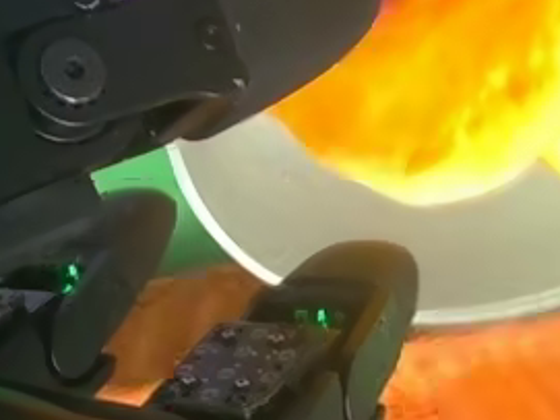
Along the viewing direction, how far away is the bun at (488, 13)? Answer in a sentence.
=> In camera coordinates, the bun at (488, 13) has a depth of 7.1 inches.
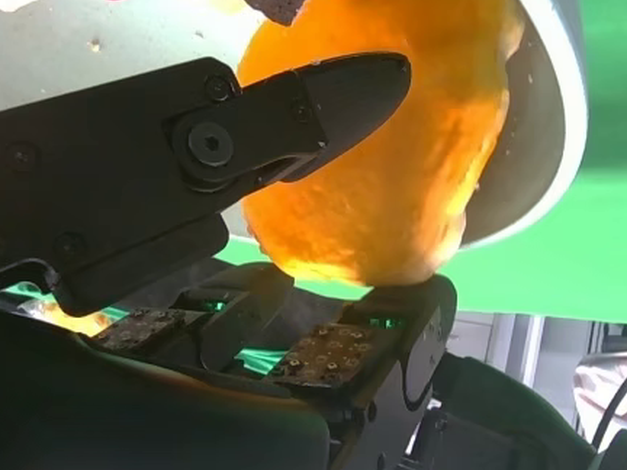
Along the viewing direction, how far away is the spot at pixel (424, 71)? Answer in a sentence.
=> In camera coordinates, the spot at pixel (424, 71) has a depth of 5.3 inches.
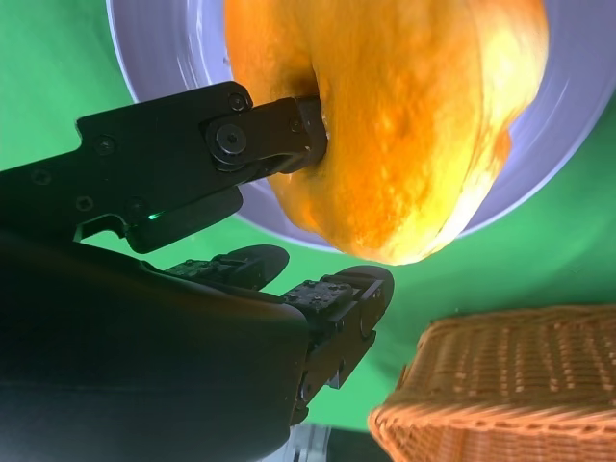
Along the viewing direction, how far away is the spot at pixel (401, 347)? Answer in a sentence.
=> In camera coordinates, the spot at pixel (401, 347) has a depth of 12.7 inches.
